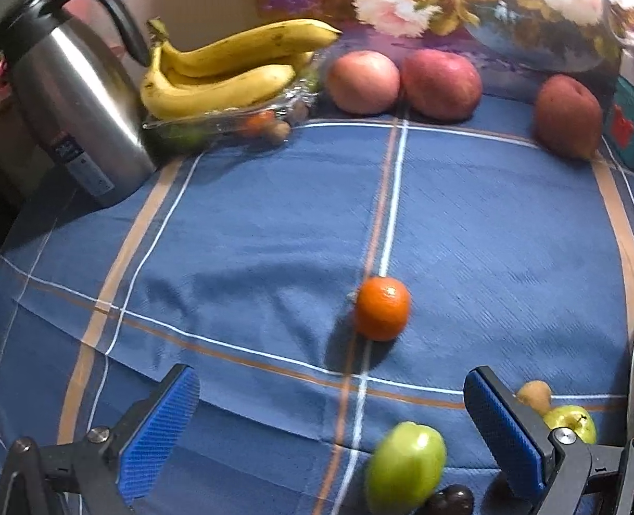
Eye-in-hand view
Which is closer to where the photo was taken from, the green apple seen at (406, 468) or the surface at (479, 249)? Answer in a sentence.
Of the surface at (479, 249) and the green apple seen at (406, 468), the one nearer the lens is the green apple seen at (406, 468).
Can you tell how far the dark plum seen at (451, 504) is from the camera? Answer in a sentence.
The distance from the camera to the dark plum seen at (451, 504) is 0.113 m.
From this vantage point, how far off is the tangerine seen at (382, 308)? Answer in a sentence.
The tangerine seen at (382, 308) lies at roughly 0.163 m from the camera.
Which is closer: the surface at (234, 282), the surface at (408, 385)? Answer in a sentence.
In the comparison between the surface at (234, 282) and the surface at (408, 385), the closer to the camera is the surface at (408, 385).
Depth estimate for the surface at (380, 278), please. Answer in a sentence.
The distance between the lens and the surface at (380, 278) is 0.174 m.
